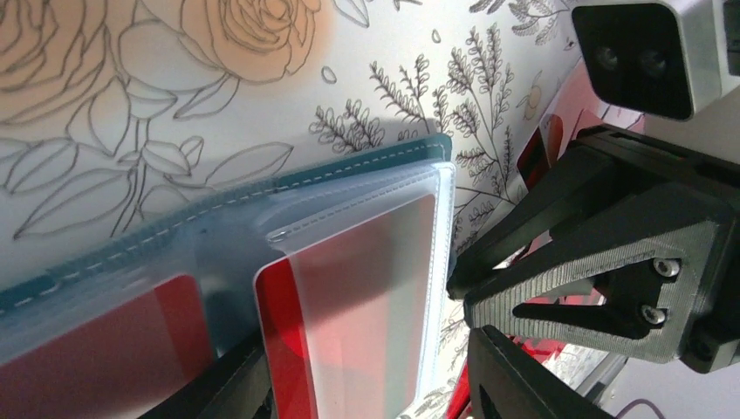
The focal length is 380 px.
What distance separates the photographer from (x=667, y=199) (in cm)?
11.7

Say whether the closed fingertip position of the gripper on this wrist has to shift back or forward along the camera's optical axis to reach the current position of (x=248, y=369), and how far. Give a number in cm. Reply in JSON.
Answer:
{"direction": "back", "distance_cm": 2.2}

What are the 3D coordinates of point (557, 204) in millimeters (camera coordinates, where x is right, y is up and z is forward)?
(70, 1, 142)

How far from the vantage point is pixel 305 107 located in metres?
0.085

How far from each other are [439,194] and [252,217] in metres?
0.050

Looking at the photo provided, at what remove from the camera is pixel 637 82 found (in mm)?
126

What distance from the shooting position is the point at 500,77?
131 millimetres

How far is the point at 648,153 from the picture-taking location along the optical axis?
143 mm

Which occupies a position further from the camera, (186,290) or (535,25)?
(535,25)

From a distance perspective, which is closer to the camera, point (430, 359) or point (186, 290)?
point (186, 290)

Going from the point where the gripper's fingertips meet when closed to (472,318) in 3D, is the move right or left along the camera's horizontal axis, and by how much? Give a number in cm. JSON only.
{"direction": "right", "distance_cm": 3.3}

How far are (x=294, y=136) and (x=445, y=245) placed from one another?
0.056 metres

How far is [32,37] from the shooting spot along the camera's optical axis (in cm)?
5.3

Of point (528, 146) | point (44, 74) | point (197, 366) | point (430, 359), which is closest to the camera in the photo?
point (44, 74)

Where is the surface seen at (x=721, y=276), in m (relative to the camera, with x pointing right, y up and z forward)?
(0.112, -0.022, 0.120)

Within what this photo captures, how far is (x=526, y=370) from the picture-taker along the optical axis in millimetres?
68

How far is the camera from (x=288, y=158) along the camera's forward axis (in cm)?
8.7

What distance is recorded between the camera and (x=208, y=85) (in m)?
0.070

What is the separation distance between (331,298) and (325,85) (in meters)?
0.049

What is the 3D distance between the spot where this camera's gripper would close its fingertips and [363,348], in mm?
12

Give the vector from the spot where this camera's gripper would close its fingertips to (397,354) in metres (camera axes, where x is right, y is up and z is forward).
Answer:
(0.006, -0.012, 0.025)

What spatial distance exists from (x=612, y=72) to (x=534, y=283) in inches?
3.16

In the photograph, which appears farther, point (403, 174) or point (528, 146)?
point (528, 146)

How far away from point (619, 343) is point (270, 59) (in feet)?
0.490

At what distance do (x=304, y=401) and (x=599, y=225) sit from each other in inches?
4.10

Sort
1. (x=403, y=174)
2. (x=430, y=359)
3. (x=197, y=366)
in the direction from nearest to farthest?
(x=197, y=366) < (x=403, y=174) < (x=430, y=359)

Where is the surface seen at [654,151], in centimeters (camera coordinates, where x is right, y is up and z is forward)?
(10.9, 2.2, 14.3)
